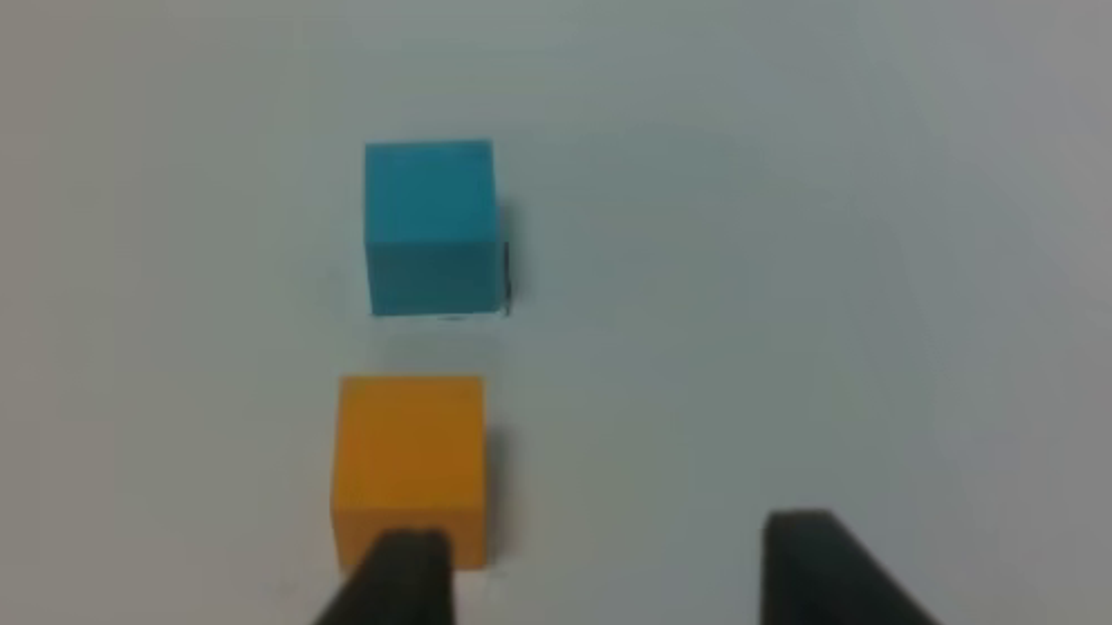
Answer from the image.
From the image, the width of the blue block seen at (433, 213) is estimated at 3.9cm.
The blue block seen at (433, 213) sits 40.5cm from the camera.
